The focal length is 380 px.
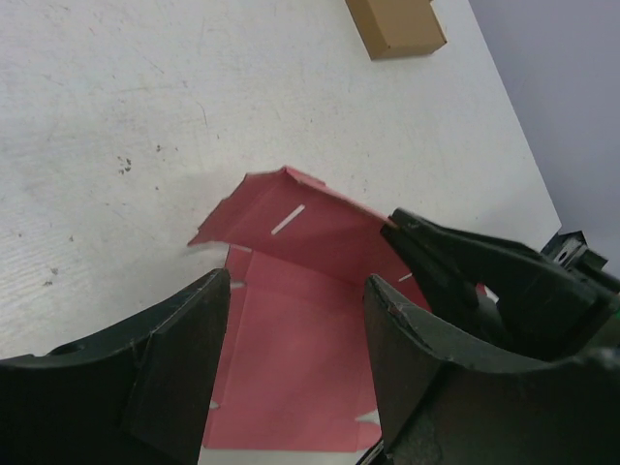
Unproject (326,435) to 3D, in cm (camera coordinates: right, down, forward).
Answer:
(1.4, 14.4, 27.4)

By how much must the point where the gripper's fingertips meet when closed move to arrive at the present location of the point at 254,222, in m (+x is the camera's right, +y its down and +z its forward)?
(-0.028, -0.026, 0.082)

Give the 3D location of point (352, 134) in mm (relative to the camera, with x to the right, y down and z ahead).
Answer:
(43, -101, 374)

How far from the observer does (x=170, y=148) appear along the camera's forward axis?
258 mm

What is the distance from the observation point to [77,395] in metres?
0.05

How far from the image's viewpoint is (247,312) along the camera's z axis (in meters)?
0.26

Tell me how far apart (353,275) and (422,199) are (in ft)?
0.57

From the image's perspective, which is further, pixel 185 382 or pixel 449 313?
pixel 449 313

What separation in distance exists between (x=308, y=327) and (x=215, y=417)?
8.6cm

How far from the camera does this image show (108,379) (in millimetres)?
62

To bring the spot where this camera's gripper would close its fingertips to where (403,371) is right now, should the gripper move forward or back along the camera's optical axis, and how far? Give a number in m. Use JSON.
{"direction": "back", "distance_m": 0.065}

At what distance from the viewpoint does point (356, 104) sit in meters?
0.39

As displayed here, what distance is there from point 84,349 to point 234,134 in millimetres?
242

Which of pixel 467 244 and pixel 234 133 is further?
pixel 234 133

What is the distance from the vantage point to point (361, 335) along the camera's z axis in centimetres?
30.5

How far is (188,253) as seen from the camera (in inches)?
9.83

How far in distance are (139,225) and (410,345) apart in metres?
0.20

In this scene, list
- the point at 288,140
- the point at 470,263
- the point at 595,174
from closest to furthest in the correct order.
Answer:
the point at 470,263, the point at 288,140, the point at 595,174

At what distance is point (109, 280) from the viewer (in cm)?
21.8

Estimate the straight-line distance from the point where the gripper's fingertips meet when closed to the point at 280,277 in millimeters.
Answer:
125

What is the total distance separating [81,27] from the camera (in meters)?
0.24

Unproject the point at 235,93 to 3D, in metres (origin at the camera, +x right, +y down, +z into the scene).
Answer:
(-0.057, -0.114, 0.301)

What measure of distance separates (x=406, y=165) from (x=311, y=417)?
0.27 m

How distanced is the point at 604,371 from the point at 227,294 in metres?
0.13

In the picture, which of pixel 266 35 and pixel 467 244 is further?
pixel 266 35

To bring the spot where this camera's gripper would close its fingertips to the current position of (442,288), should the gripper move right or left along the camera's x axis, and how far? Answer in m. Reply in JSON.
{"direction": "right", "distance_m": 0.075}

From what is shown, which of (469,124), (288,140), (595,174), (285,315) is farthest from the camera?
(595,174)
